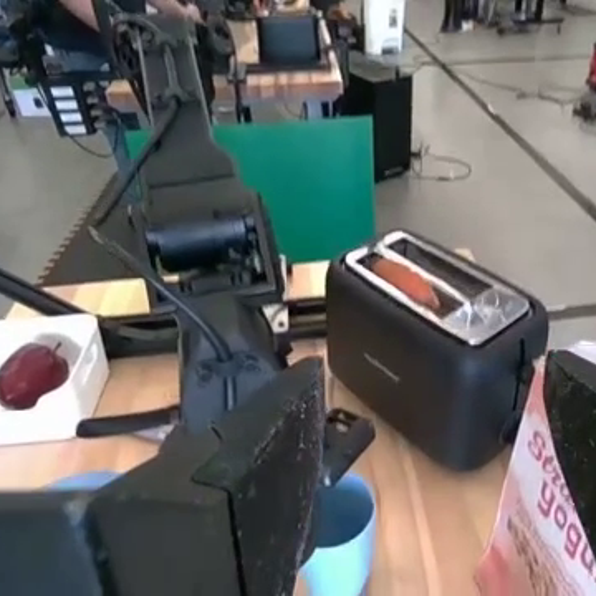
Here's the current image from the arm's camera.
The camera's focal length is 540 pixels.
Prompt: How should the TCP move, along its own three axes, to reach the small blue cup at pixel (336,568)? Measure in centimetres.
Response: 4.0 cm left, 30.5 cm down and 23.1 cm forward

